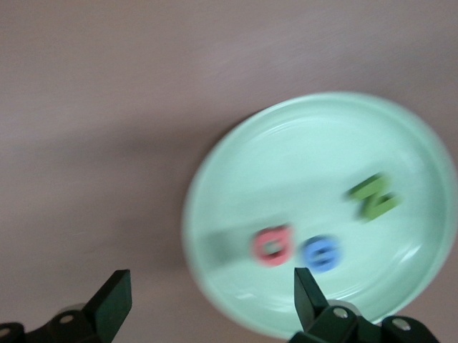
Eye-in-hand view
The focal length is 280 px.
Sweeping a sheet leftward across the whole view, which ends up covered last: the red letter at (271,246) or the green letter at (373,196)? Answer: the red letter
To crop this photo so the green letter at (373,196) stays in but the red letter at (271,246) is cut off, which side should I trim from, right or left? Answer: left
